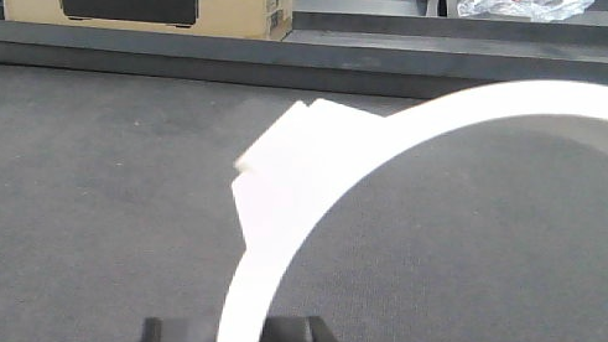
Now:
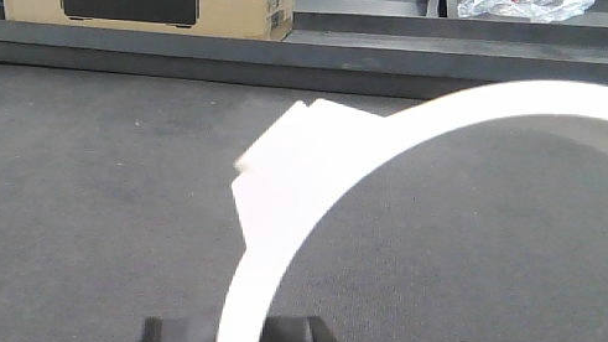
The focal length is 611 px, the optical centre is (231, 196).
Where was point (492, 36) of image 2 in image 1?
[492, 35]
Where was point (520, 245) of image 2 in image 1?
[520, 245]
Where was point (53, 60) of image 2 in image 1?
[53, 60]
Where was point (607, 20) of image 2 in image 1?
[607, 19]
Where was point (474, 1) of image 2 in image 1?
[474, 1]
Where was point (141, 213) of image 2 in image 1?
[141, 214]
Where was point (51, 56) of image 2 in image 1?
[50, 56]
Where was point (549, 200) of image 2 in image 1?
[549, 199]
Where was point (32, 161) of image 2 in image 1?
[32, 162]
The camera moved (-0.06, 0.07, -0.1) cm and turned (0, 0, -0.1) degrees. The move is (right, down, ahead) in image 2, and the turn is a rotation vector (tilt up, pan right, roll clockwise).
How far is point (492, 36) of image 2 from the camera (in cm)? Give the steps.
In image 1: (492, 35)
Lens distortion: small
With the camera's turn undone = (492, 35) rotated by (0, 0, 0.1) degrees = (492, 35)
Parallax in y = 35 − 36 = -1 px, too small to triangulate
Depth ≈ 110.3 cm
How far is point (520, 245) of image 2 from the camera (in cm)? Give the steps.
In image 1: (520, 245)
Lens distortion: small
With the camera's turn undone = (520, 245) rotated by (0, 0, 0.1) degrees = (520, 246)
Parallax in y = 246 − 245 = 1 px, too small to triangulate
Depth ≈ 64.1 cm
